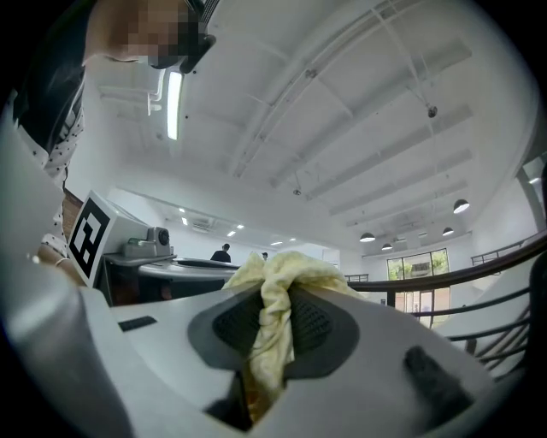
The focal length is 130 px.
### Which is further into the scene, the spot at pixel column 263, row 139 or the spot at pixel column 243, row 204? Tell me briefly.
The spot at pixel column 243, row 204 lies farther out.

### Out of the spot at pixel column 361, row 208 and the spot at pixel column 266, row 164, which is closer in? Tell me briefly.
The spot at pixel column 266, row 164, I think.

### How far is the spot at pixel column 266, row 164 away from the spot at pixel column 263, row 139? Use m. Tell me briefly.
About 0.92 m apart.

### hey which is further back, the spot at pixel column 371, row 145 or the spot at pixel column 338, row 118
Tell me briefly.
The spot at pixel column 371, row 145 is the more distant one.

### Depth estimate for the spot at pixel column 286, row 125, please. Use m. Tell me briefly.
It's roughly 2.21 m from the lens.

